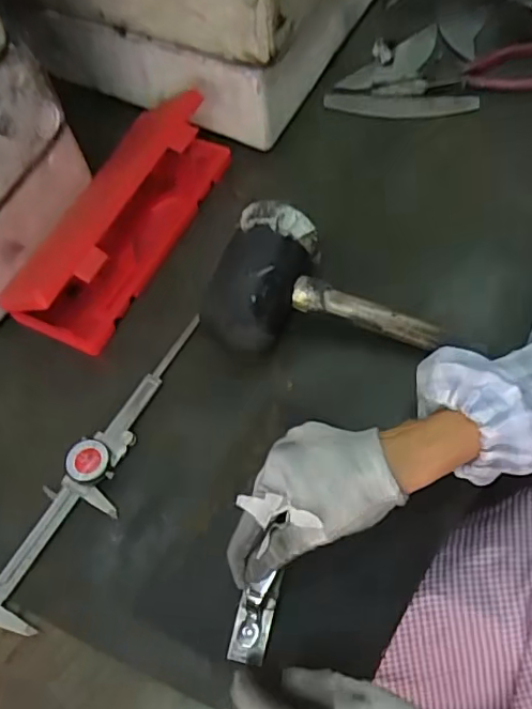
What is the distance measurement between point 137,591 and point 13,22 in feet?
1.933

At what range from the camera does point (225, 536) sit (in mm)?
445

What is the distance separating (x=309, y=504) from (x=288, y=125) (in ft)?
1.434

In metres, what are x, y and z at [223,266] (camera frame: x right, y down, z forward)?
(-0.035, -0.068, 0.505)

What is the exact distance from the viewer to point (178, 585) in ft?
1.446

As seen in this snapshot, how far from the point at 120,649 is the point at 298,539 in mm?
188

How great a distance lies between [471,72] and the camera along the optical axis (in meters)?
0.681

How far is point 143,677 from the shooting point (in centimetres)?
41.7

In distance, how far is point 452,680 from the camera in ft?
1.530

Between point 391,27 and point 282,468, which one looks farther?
point 391,27

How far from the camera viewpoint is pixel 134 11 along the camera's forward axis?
0.589 m

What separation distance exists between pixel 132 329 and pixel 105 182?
14.3 centimetres

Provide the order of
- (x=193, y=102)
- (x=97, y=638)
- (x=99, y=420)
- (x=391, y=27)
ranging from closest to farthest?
(x=97, y=638) → (x=99, y=420) → (x=193, y=102) → (x=391, y=27)

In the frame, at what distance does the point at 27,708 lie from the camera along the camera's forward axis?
16.27 inches

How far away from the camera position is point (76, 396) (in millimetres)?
535

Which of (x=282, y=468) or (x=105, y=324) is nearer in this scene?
(x=282, y=468)

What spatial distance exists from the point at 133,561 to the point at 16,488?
0.123 m

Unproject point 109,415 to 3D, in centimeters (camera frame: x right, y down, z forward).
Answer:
(-13.5, 5.5, 51.9)

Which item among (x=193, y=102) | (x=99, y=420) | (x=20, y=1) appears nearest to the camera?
(x=99, y=420)

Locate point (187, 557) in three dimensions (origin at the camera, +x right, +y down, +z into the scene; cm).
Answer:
(-6.1, 15.8, 44.7)

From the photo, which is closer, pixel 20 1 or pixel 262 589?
pixel 262 589

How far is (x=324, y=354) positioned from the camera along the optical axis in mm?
534

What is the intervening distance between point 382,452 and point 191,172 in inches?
15.63
